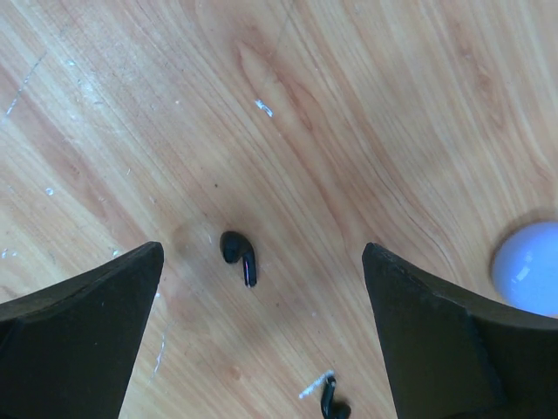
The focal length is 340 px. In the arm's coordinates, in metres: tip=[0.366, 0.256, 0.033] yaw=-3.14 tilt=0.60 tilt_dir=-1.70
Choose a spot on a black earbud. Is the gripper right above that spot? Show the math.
Black earbud: pixel (235, 244)
Going straight down, the gripper lands at: (259, 237)
Error right in the picture ≈ -0.012 m
Error up in the picture ≈ 0.001 m
Picture right, in the arm's axes = (cos(yaw), sin(yaw)) = (cos(-3.14), sin(-3.14)) = (-1.000, -0.002)
Picture up, in the arm's axes = (-sin(yaw), cos(yaw)) = (0.002, -1.000)
Move = error right × picture right + error up × picture up = -0.012 × (-1.000, -0.002) + 0.001 × (0.002, -1.000) = (0.012, -0.001) m
New position = tip + move = (0.366, 0.256) + (0.012, -0.001) = (0.378, 0.255) m
Length of the move = √(0.012² + (-0.001)²) = 0.012 m
Lined up (within 0.02 m)? 0.012 < 0.02, so yes
